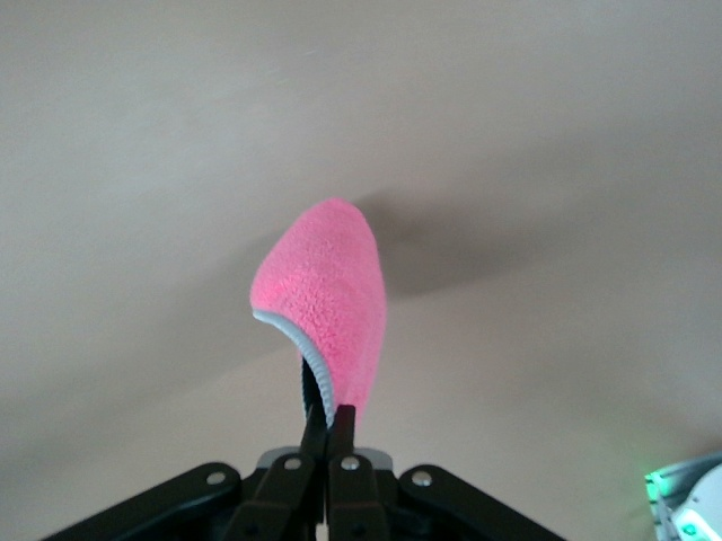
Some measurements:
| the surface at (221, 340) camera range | 508mm. |
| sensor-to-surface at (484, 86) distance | 447mm. |
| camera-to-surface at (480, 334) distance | 523mm. |
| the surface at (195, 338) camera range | 506mm. |
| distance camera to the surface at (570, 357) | 538mm. |
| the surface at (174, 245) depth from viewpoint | 475mm. |
